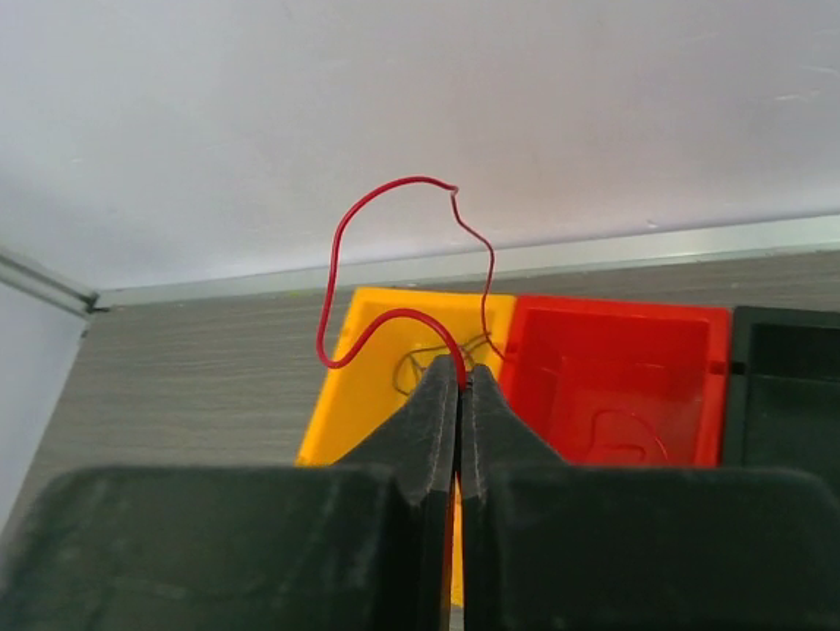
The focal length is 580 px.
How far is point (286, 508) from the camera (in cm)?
3.3
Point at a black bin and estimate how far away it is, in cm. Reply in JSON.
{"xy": [830, 391], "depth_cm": 33.0}
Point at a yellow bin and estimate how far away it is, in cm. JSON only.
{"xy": [401, 347], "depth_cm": 43.1}
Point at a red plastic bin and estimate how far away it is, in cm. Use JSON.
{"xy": [619, 381], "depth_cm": 37.9}
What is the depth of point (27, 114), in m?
0.40
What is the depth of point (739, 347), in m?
0.29
